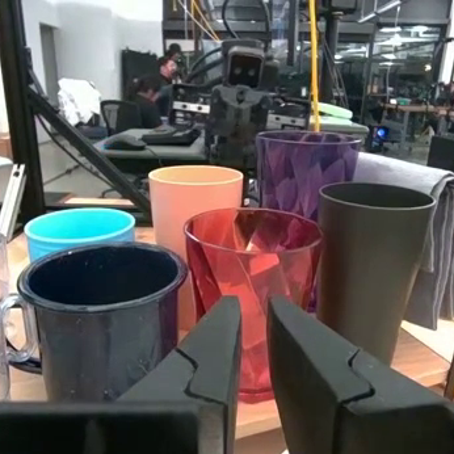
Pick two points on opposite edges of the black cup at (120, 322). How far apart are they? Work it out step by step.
Actual size ≈ 8.1 cm
Opposite edges: (36, 322), (176, 322)
Size in the image = 176 - 36 = 140 px
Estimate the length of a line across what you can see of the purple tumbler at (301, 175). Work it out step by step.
Actual size ≈ 7.8 cm
Opposite edges: (259, 173), (351, 178)
Size in the image = √((351 - 259)² + (178 - 173)²) = 92 px
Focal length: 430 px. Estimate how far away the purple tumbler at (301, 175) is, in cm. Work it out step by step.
Depth = focal length × actual size / size in the image = 430 × 7.8 / 92 = 36.5 cm
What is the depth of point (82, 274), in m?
0.291
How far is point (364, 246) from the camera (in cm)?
29.3
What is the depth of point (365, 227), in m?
0.288
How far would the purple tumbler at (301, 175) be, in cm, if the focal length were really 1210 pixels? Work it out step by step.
Depth = focal length × actual size / size in the image = 1210 × 7.8 / 92 = 102.6 cm
